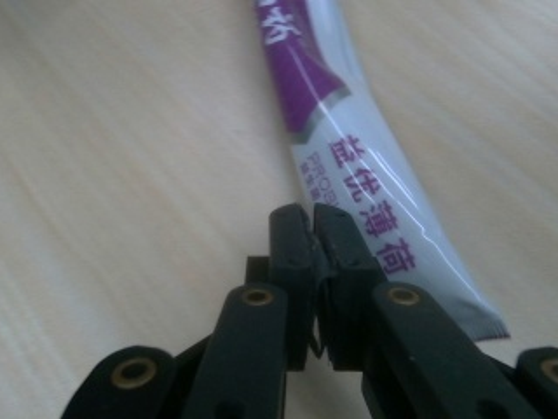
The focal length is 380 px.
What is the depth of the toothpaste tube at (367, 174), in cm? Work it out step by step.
Physical size ≈ 2.9 cm
Endpoints: (315, 202), (403, 156)
Size in pixels = √((403 - 315)² + (202 - 156)²) = 99 px
Distance = focal length × physical size / size in pixels = 380 × 2.9 / 99 = 11.1 cm
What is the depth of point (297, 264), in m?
0.07
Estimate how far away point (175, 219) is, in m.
0.13
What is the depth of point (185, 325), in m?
0.12
